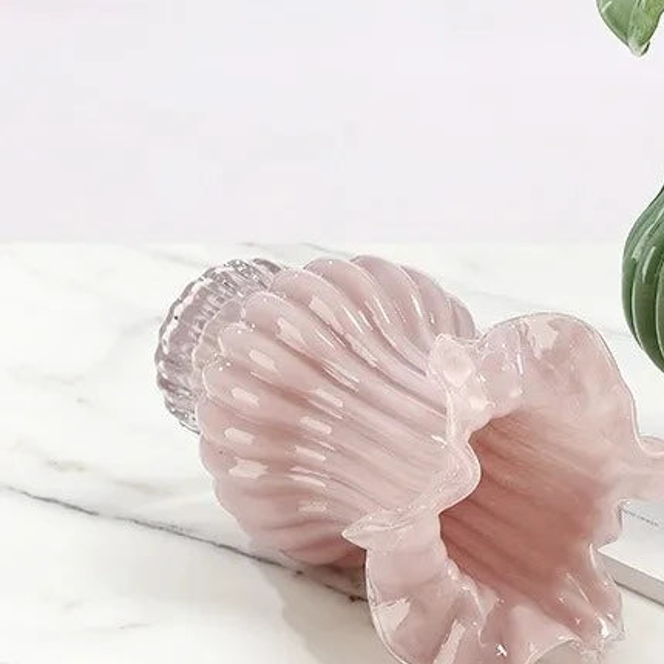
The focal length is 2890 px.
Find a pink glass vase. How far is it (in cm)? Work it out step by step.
Position in the image: (416, 456)
Edges: (179, 298), (619, 599)
Apparent size = √((619 - 179)² + (599 - 298)²) = 533 px
Physical size ≈ 18.1 cm
Distance from the camera = focal length × physical size / apparent size = 2890 × 18.1 / 533 = 98.1 cm
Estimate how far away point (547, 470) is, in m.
0.985
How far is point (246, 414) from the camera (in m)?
0.986
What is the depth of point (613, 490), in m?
0.973
